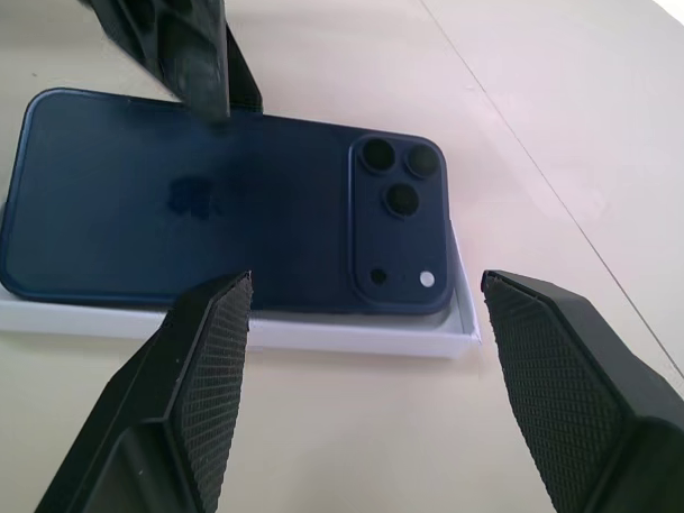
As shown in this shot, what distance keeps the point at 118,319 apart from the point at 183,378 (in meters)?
0.091

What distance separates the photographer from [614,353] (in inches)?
2.58

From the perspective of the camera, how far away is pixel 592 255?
0.755ft

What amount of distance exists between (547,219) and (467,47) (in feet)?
0.557

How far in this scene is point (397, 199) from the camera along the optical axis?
0.617 ft

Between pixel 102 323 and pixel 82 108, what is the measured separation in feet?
0.259

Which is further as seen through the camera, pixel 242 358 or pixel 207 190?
pixel 207 190

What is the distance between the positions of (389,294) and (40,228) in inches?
4.77

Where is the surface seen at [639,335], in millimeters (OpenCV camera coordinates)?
(137, 36, 206)

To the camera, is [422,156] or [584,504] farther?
[422,156]

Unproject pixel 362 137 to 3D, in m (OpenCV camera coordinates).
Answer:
(0.009, -0.051, 0.191)

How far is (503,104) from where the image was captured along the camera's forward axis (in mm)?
298

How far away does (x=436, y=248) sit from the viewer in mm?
185

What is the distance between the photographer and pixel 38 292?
0.452 feet

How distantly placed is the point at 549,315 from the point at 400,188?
123 mm

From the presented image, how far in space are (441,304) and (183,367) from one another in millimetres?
128

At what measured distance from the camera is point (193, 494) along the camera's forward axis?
2.50 inches

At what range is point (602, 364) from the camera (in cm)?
6.4

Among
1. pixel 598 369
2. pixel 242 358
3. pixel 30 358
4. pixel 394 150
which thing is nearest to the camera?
pixel 598 369

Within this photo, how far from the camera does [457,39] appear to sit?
13.37 inches

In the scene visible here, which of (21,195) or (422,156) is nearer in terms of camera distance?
(21,195)

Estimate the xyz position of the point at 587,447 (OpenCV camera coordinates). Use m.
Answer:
(0.035, 0.027, 0.063)

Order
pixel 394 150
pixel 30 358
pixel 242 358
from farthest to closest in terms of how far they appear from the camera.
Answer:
pixel 394 150
pixel 30 358
pixel 242 358
